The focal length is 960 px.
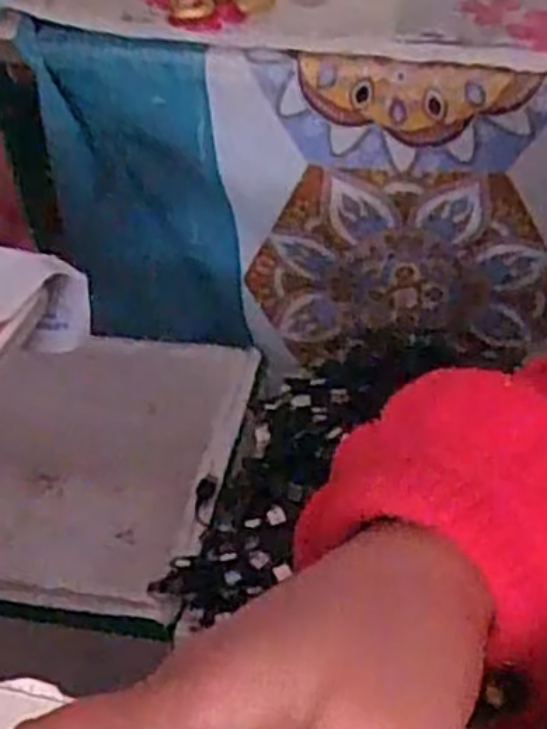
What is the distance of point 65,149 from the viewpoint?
90.1 centimetres

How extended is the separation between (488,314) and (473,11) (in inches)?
9.97

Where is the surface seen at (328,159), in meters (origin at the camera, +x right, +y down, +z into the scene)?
(0.046, -0.164, 0.820)

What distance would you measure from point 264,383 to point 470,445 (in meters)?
0.760

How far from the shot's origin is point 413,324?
927 millimetres

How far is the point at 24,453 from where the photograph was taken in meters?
1.091

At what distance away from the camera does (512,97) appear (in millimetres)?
734

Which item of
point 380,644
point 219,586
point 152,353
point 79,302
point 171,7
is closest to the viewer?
point 380,644

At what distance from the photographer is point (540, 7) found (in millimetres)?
807

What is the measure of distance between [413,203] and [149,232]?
0.850 ft

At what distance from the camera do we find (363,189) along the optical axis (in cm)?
83.2

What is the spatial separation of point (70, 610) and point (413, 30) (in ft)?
1.772

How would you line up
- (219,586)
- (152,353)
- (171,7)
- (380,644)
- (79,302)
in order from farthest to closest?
(152,353) → (171,7) → (219,586) → (79,302) → (380,644)

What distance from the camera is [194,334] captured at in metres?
1.004

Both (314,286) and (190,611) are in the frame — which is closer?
(190,611)

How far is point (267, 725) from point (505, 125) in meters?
0.624

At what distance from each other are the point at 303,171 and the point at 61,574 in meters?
0.557

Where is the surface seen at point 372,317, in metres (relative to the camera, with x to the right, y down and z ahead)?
(0.094, -0.042, 0.930)

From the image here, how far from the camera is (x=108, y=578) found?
1.104 m

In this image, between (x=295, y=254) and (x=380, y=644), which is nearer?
(x=380, y=644)

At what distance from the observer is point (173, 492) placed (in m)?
1.081

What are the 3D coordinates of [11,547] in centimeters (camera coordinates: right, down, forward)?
(-30.5, 21.5, 110.8)

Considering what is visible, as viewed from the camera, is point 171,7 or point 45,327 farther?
point 171,7
